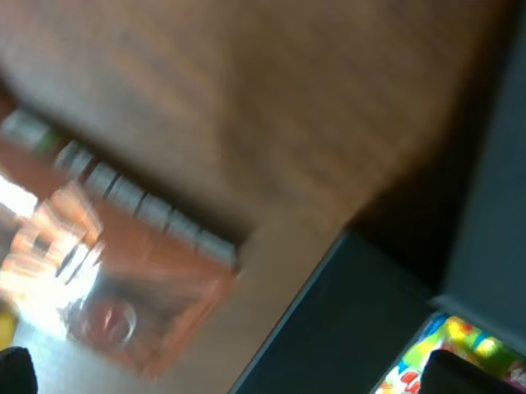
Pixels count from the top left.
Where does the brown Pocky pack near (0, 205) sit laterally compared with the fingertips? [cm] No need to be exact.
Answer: Should be 9 centimeters left.
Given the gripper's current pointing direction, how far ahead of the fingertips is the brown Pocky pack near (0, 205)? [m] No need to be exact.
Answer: I'd say 0.08 meters.
